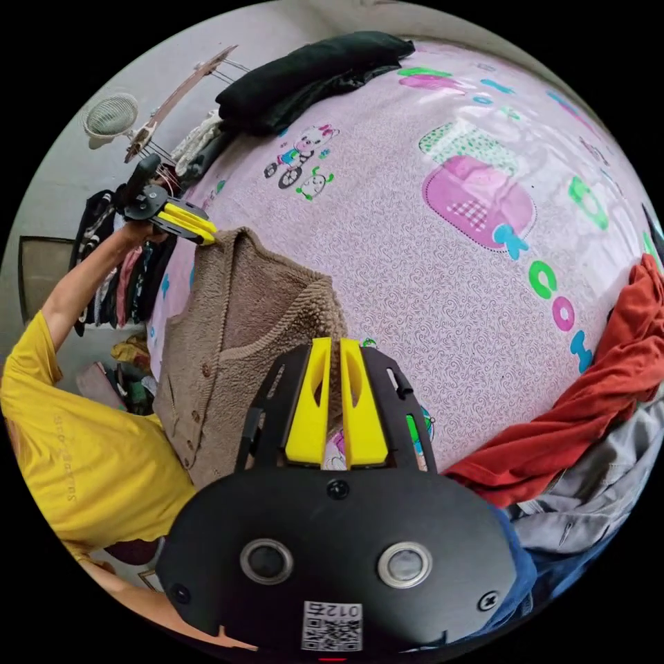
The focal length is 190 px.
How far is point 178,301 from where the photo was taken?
0.485 metres

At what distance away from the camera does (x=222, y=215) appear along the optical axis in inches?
15.57

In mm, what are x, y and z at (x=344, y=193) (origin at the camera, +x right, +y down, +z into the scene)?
(17, -223, 251)

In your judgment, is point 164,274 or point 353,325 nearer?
point 353,325

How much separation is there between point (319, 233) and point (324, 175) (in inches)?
4.85

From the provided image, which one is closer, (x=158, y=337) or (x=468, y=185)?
(x=468, y=185)

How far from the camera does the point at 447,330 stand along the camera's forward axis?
19.7 cm

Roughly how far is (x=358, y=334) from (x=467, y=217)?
207 mm

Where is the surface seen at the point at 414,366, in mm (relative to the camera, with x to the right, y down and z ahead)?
(94, 32, 213)

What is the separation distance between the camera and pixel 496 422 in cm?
16.6

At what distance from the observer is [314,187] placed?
0.900ft

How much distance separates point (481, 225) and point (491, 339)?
0.139 m

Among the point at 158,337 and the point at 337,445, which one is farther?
the point at 158,337

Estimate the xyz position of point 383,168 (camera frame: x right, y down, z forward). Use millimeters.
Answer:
(77, -258, 223)

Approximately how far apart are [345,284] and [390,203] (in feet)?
0.434

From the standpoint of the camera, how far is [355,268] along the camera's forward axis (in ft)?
0.797

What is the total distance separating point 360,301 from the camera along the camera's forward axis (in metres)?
0.240

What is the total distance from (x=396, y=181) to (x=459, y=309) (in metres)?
0.199

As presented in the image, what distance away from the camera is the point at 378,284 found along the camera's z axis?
230mm

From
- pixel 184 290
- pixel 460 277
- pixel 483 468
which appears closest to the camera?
pixel 483 468

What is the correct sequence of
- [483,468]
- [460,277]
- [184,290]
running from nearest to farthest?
[483,468] → [460,277] → [184,290]

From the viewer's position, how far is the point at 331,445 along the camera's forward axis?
0.244m
